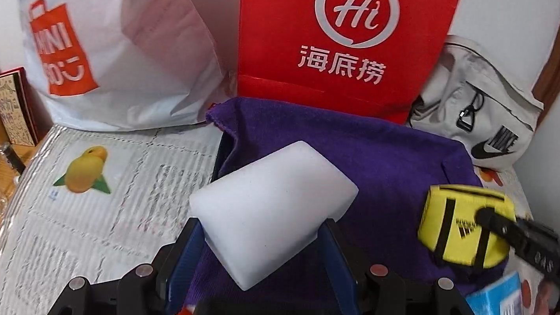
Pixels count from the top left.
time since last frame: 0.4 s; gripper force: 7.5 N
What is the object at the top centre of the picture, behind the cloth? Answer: A red bag
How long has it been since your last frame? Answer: 0.4 s
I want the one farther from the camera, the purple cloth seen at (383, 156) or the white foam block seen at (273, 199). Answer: The purple cloth.
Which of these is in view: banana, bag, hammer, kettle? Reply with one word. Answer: Bag
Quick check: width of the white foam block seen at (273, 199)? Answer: 5.2 cm.
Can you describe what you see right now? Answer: My gripper's fingers are around a white block above a purple cloth on a table, with a white bag, a red bag, a grey bag and a small yellow Adidas item around it.
